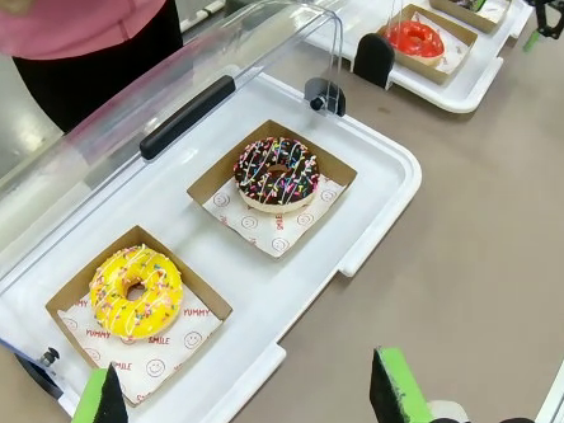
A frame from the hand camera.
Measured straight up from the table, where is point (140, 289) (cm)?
3.2
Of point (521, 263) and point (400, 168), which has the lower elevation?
point (521, 263)
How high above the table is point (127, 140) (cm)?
19.4
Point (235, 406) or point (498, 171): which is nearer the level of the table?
point (498, 171)
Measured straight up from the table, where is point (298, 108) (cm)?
2.2
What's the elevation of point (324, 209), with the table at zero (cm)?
1.6
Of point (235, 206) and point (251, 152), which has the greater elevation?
point (251, 152)
